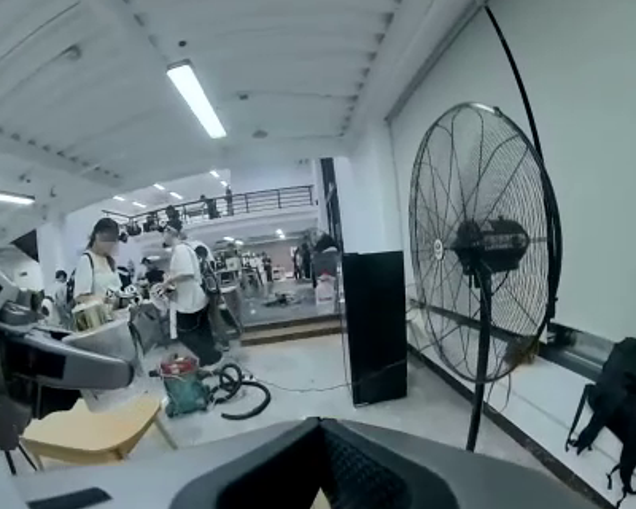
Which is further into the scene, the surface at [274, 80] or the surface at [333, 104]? the surface at [333, 104]
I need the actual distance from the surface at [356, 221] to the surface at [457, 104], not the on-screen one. about 8.6 ft
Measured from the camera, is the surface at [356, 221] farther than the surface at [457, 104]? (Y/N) Y
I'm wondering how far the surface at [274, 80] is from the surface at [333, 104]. about 3.0 ft
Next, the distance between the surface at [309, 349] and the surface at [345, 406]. about 4.4 ft
